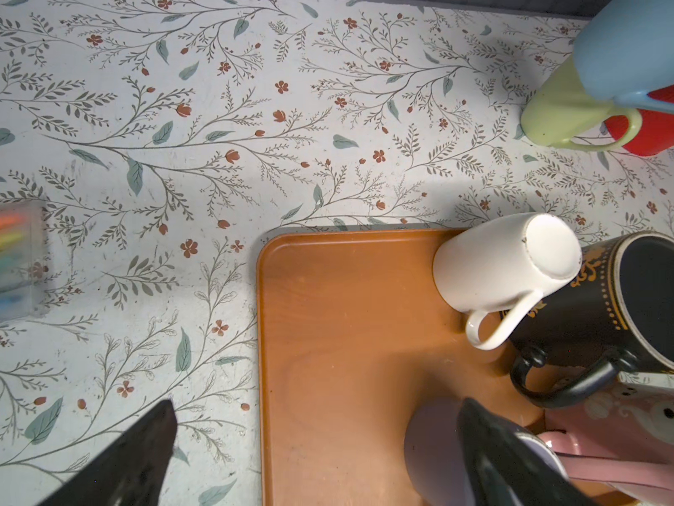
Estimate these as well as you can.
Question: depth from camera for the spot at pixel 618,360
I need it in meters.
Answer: 0.228 meters

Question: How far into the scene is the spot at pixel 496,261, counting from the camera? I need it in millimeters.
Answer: 249 millimeters

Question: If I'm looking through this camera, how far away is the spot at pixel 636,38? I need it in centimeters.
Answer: 25.6 centimeters

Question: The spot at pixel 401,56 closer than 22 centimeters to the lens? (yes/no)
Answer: no

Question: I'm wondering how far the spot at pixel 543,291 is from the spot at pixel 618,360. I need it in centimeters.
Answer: 6.6 centimeters

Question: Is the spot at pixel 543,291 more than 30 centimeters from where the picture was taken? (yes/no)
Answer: no

